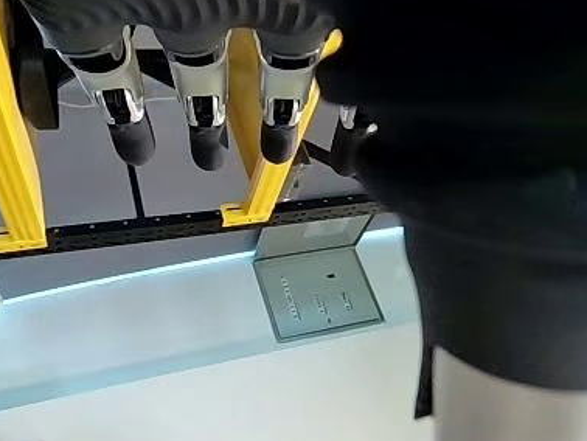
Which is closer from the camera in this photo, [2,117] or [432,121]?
[432,121]

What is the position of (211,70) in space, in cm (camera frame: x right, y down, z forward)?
(-2.7, -4.8, 16.1)

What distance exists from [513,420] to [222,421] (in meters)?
1.849

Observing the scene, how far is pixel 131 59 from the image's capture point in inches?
5.64

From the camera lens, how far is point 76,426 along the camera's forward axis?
1558 mm

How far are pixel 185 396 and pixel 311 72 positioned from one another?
1.801 meters

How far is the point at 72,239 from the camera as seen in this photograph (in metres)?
0.686

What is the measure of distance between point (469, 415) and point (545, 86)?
0.143 ft

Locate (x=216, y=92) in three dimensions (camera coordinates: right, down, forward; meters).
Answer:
(-0.028, -0.045, 0.176)

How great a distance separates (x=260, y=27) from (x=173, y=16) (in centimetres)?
1.8

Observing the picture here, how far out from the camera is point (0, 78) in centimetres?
49.7

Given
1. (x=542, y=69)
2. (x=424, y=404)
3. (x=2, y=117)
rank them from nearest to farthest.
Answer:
1. (x=542, y=69)
2. (x=424, y=404)
3. (x=2, y=117)

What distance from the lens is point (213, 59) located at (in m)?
0.154

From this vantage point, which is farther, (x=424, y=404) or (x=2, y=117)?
(x=2, y=117)

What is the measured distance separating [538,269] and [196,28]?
7.2 centimetres

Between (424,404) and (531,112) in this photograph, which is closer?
(531,112)

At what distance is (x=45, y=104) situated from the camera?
632mm

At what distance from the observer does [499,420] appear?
0.220ft

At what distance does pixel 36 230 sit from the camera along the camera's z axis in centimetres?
65.6

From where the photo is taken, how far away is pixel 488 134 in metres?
0.056

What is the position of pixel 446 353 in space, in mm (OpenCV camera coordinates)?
(21, 19, 69)

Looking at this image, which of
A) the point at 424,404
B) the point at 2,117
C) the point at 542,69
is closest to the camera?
the point at 542,69
